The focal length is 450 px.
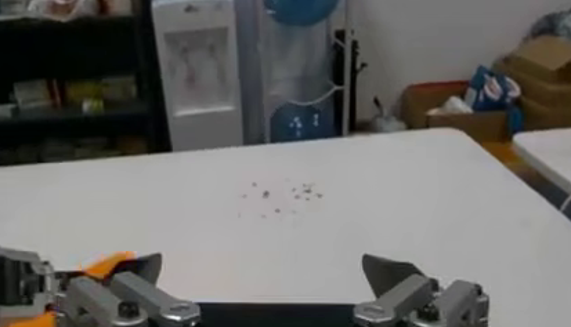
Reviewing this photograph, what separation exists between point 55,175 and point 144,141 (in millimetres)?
1471

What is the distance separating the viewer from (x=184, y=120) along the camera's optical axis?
1.77 metres

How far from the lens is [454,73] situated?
2.31 metres

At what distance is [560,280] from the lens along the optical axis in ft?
1.52

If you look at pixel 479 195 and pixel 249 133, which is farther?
pixel 249 133

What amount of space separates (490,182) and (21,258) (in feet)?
1.85

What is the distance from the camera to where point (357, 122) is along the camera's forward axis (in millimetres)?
2208

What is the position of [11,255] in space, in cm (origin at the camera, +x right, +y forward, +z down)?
(-15.2, 23.9, 5.2)

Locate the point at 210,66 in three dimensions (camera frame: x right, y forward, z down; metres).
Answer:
(-0.290, 1.722, -0.374)

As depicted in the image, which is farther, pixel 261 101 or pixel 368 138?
pixel 261 101

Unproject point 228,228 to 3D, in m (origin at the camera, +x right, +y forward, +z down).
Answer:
(-0.069, 0.544, 0.078)

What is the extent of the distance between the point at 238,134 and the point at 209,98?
0.19m

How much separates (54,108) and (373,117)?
1.45 m

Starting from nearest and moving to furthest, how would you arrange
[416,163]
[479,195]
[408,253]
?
[408,253] < [479,195] < [416,163]

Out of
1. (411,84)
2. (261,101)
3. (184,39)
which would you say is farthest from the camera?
(411,84)

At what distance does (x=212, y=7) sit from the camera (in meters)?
1.59

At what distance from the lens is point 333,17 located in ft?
6.62

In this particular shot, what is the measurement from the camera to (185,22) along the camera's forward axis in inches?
62.79

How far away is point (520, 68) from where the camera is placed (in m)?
2.13

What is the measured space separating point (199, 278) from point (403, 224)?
244 millimetres

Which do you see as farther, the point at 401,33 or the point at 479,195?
the point at 401,33

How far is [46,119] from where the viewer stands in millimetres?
1756

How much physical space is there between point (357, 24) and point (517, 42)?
814 mm
